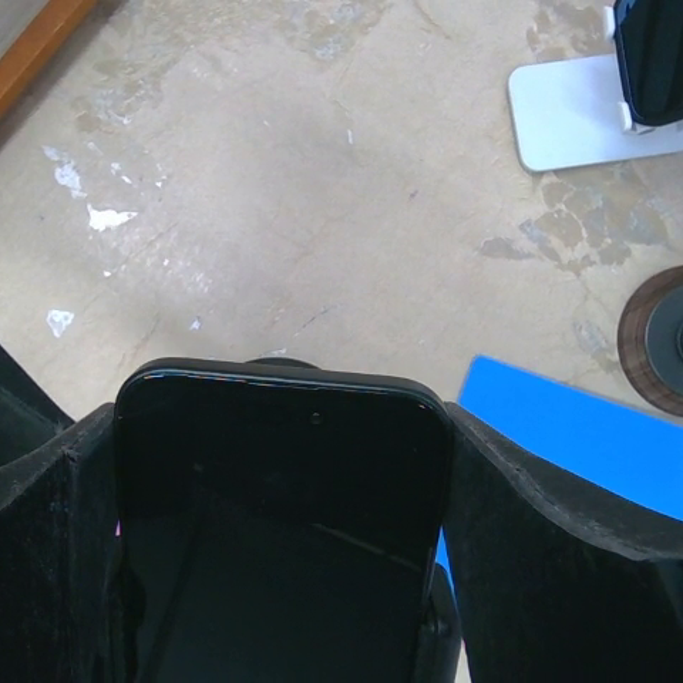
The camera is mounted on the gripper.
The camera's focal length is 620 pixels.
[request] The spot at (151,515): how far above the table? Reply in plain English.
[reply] Its height is 24.5 cm.
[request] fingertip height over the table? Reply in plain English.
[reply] The drop is 23.1 cm.
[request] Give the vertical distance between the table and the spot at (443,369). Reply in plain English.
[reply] It's 0.0 cm up.
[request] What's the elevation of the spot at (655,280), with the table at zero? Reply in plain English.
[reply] Its height is 0.0 cm.
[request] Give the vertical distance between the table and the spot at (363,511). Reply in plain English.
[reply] It's 25.0 cm up.
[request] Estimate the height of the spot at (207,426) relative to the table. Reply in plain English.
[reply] Its height is 25.2 cm.
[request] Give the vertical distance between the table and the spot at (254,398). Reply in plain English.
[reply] It's 25.6 cm up.
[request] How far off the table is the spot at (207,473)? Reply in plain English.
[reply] Its height is 24.9 cm.
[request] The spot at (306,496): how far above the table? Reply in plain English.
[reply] Its height is 24.9 cm.
